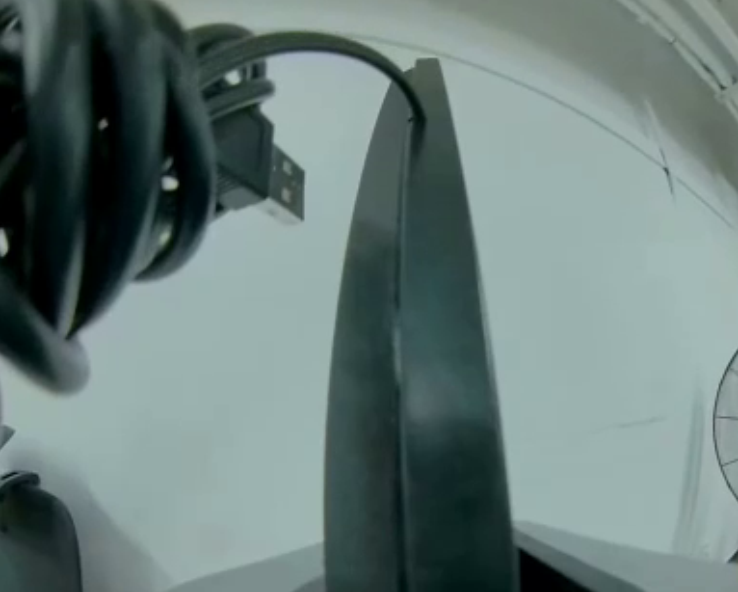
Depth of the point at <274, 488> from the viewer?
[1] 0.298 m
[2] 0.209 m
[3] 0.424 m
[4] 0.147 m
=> 3
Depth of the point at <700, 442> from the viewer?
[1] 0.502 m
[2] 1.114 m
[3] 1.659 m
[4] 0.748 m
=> 1
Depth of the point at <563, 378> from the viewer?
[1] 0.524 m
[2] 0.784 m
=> 1
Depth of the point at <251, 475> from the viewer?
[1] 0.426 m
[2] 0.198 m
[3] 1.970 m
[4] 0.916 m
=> 1
